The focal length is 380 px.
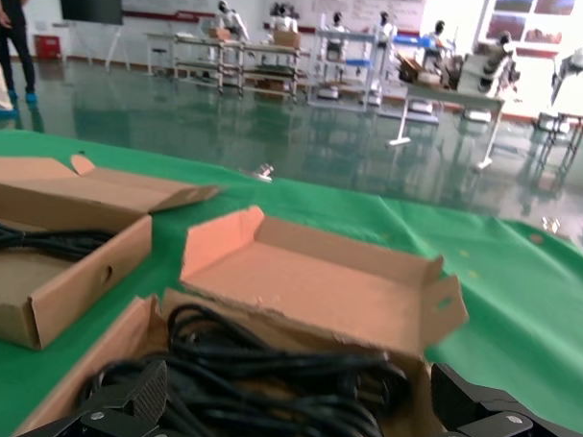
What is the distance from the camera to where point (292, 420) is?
0.814 feet

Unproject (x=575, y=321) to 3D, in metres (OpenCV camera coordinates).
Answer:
(0.317, 0.115, 0.419)

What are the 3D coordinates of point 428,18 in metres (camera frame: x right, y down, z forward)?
(1.763, -2.567, 4.805)

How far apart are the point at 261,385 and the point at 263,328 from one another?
50 millimetres

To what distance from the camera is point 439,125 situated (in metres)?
4.331

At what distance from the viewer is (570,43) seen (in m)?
4.312

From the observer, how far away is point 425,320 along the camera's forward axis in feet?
1.139

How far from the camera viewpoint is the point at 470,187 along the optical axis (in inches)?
109.92

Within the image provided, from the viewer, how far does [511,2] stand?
442.1cm

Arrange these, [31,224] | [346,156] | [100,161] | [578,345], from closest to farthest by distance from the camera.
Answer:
[578,345]
[31,224]
[100,161]
[346,156]

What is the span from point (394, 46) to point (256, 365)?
4.877m

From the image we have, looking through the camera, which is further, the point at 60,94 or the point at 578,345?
the point at 60,94

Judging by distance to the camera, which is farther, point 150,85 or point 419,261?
point 150,85

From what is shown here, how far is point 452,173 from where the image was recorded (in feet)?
9.953

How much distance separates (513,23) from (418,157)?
103.24 inches

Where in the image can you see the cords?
(266, 384)

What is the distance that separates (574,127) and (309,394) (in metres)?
4.753

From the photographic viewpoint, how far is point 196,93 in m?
4.884
